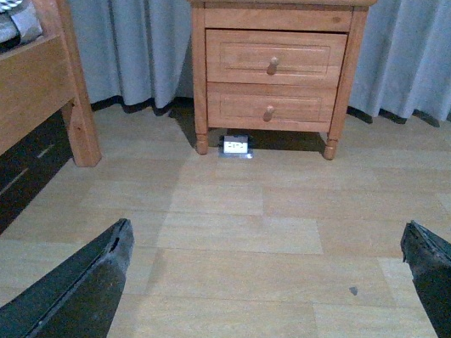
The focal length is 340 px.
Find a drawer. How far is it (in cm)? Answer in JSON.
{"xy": [240, 56], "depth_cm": 91.0}
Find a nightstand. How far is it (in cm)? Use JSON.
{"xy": [276, 45], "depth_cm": 89.1}
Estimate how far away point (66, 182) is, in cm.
100.1
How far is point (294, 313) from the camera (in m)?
0.647
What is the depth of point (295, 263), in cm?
75.2
